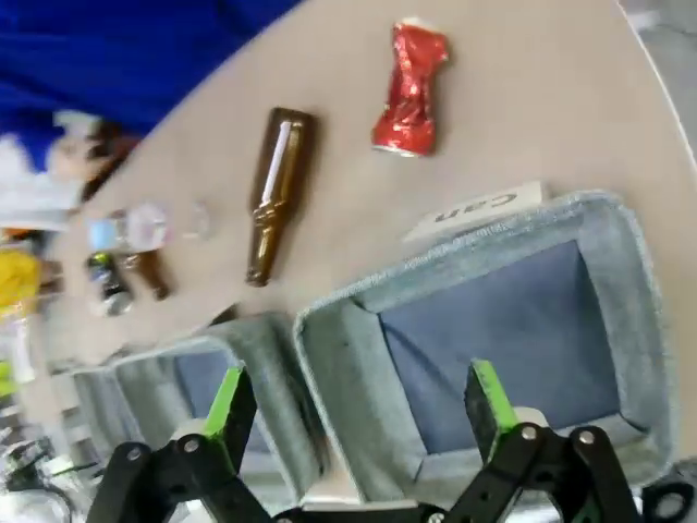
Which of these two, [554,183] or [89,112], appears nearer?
[554,183]

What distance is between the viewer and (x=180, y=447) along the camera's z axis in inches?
3.63

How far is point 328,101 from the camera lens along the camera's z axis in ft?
1.33

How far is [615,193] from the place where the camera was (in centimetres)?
26.9

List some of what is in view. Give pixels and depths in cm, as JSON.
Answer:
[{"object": "Can basket", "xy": [349, 360], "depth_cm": 39.5}, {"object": "red can", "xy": [412, 87], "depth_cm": 31.1}]

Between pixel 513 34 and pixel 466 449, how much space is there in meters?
0.40

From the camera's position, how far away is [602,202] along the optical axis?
21.2cm

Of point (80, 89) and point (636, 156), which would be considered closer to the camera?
point (636, 156)

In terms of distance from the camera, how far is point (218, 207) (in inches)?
20.03

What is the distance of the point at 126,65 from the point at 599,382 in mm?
715

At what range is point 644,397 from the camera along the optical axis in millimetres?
254

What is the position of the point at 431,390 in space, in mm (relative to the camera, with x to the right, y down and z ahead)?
(82, 119, 371)

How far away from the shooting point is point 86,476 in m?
1.62

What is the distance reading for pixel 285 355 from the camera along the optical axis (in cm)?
44.2

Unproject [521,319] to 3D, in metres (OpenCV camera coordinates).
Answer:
(0.149, 0.044, 0.318)

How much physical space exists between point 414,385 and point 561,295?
0.17m

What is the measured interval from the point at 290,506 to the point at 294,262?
284 millimetres

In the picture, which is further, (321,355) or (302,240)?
(302,240)
